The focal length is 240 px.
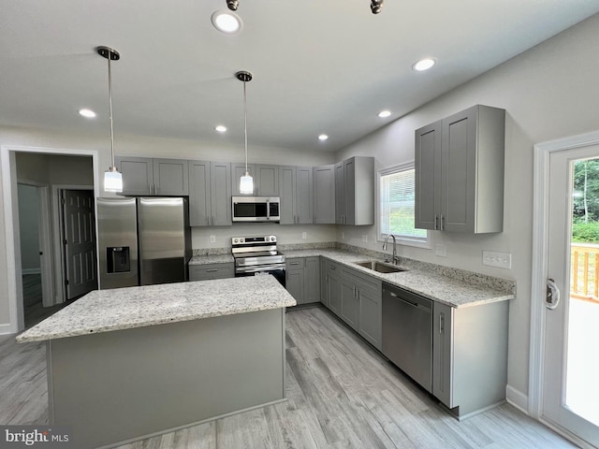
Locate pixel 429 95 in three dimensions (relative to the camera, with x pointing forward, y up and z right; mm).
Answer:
(2480, 1307, 1317)

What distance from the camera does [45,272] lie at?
163 inches

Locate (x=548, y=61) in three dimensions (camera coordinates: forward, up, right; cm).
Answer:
(170, 114, 174)

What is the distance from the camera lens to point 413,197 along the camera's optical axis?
300 centimetres

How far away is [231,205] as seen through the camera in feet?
12.9

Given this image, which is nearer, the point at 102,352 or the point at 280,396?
the point at 102,352

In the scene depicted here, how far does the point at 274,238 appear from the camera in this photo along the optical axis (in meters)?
4.39

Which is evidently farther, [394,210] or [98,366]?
[394,210]

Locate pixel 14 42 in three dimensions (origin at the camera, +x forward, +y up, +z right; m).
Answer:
(1.63, 1.21, -1.90)

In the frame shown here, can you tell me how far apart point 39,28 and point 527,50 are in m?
3.31

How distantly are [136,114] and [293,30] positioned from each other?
2.26 meters

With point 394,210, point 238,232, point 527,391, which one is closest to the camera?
point 527,391

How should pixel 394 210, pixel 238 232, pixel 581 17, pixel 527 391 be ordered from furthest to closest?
1. pixel 238 232
2. pixel 394 210
3. pixel 527 391
4. pixel 581 17

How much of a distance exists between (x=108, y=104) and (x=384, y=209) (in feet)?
11.6

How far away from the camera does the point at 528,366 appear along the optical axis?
186cm

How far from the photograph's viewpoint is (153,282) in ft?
10.6

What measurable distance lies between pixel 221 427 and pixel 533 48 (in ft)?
11.7

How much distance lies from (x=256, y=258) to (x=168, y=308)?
6.80 feet

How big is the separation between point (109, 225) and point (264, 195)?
215 cm

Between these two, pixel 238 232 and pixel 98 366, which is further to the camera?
pixel 238 232

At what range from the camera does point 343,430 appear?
1.75 m

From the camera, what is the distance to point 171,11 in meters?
1.41

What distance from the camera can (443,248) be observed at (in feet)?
8.30
